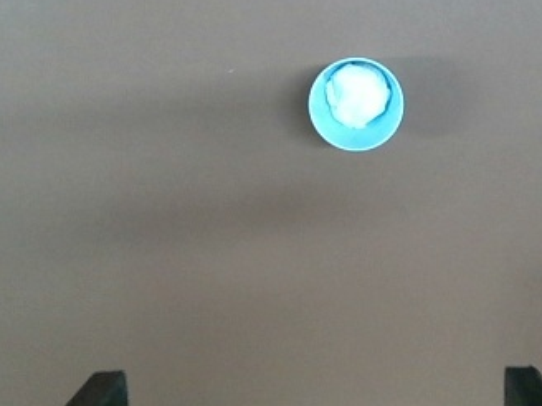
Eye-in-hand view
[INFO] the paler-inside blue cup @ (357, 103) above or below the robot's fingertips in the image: above
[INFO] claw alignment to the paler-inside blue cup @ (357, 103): 0.01 m right; 0.05 m up
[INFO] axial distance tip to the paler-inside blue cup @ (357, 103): 0.41 m
